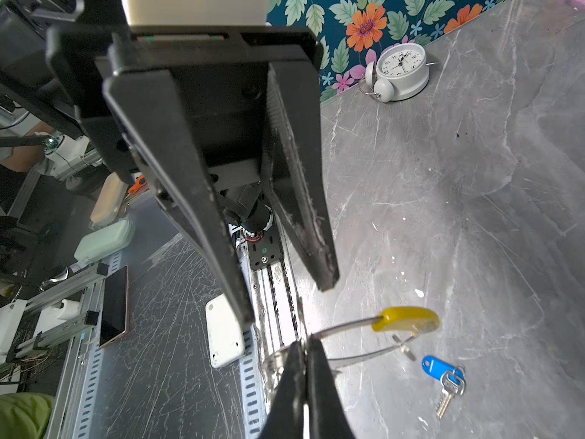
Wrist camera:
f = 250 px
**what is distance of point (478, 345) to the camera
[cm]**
31.4 centimetres from the camera.

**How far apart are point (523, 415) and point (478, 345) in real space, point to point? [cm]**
roughly 7.2 centimetres

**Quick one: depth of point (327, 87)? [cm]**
It's 68.5 centimetres away.

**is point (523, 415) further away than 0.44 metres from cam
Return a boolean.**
False

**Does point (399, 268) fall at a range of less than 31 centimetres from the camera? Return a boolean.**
False

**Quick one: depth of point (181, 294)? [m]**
I'd say 0.552 metres.

